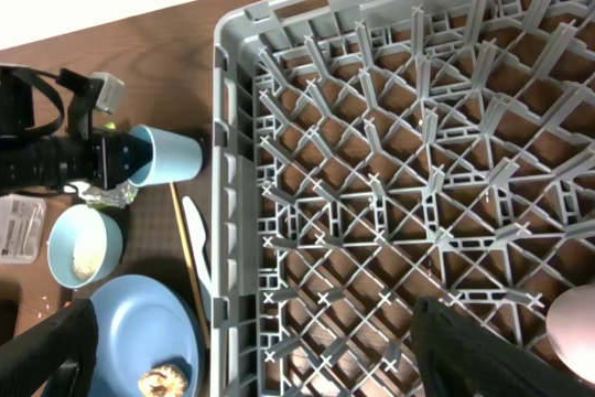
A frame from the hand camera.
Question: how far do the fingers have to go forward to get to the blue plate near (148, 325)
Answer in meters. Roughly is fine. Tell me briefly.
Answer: The blue plate: 0.30 m.

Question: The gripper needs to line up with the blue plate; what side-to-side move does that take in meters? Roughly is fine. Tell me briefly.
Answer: 0.15 m left, approximately.

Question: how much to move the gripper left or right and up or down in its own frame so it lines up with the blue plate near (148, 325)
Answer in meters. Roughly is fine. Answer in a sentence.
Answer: You'd move 0.15 m left and 0.29 m down.

